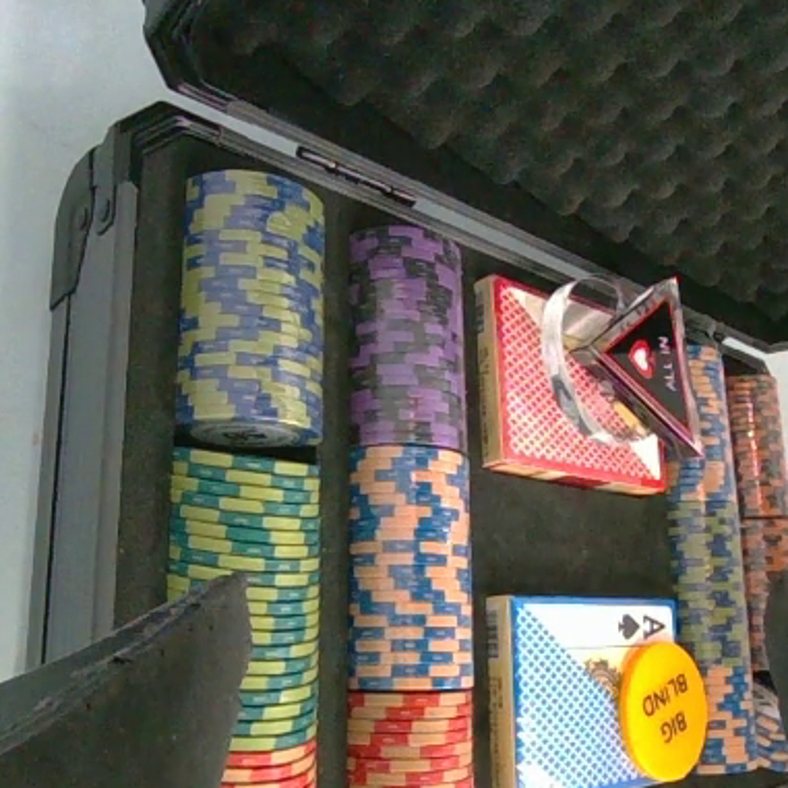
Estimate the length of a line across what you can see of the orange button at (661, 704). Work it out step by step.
Real span ≈ 4.9 cm
Edge pixels: (655, 641), (669, 781)
Apparent span = √((669 - 655)² + (781 - 641)²) = 141 px
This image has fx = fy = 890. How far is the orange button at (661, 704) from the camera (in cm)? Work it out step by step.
Distance = focal length · real span / apparent span = 890 · 4.9 / 141 = 30.9 cm
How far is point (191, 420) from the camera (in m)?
0.213
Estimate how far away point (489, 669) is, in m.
0.271
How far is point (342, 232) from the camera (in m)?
0.259
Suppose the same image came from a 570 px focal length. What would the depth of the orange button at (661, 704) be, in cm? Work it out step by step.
Distance = focal length · real span / apparent span = 570 · 4.9 / 141 = 19.8 cm
